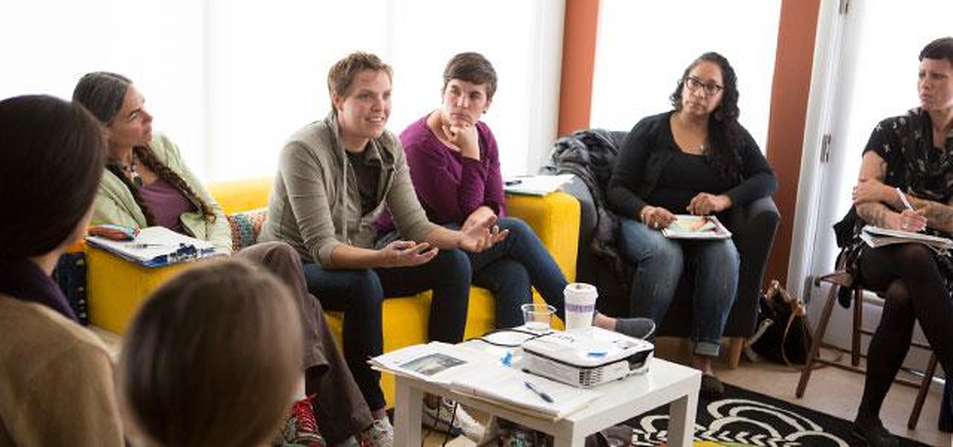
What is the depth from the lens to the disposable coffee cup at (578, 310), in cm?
227.7
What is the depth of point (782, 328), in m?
3.760
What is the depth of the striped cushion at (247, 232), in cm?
292.4
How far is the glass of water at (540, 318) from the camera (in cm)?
230.1
